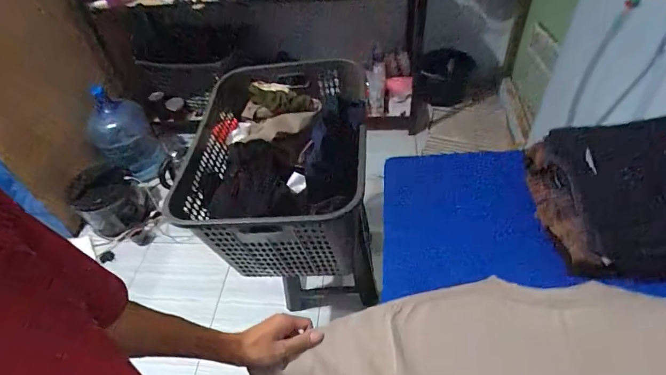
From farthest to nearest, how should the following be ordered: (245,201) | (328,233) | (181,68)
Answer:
(181,68)
(245,201)
(328,233)

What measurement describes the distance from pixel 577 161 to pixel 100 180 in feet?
5.956

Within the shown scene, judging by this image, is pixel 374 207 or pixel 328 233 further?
pixel 374 207

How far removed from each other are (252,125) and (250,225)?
0.427 meters

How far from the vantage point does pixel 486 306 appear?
1.875 feet

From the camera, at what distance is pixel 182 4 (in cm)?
175.1

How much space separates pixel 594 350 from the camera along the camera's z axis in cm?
53.0

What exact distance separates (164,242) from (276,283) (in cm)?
54.3

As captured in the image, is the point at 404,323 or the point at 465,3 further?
the point at 465,3

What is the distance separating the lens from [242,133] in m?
1.055

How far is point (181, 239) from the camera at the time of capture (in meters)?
1.693

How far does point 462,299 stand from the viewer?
58.0cm

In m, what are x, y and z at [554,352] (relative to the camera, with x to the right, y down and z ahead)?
(0.315, 0.234, 0.541)

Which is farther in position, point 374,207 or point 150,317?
point 374,207

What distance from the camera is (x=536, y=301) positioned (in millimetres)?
565

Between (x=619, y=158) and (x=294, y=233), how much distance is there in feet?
2.040

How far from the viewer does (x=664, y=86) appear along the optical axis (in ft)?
2.631

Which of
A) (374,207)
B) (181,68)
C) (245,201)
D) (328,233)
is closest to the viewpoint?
(328,233)

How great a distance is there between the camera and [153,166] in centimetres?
185.0

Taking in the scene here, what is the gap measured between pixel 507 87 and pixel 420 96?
0.483 meters

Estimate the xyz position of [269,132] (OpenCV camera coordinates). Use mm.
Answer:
(-175, -153, 1053)

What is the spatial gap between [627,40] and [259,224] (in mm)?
931

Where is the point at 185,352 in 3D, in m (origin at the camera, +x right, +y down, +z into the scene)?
(-0.191, 0.214, 0.494)
